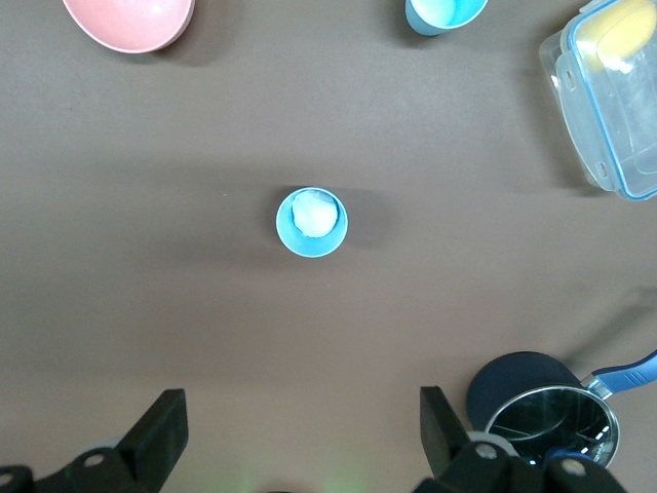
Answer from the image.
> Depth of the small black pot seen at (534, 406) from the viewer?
546 millimeters
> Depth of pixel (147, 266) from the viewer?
530 millimeters
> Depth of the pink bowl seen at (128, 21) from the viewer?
429 millimeters
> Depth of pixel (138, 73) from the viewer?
457 millimeters
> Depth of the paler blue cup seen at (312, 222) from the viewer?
496 millimeters
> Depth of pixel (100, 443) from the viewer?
624 millimeters
